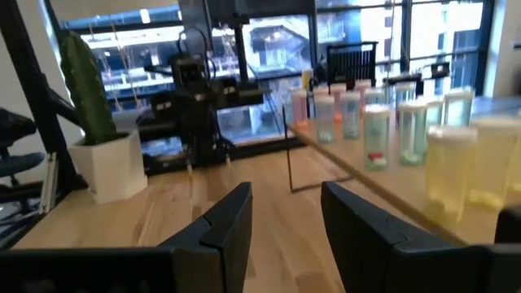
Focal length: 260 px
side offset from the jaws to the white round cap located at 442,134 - right by 97 mm
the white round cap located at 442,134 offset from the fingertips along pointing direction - 56 mm
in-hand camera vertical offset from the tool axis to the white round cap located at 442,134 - up by 6 mm
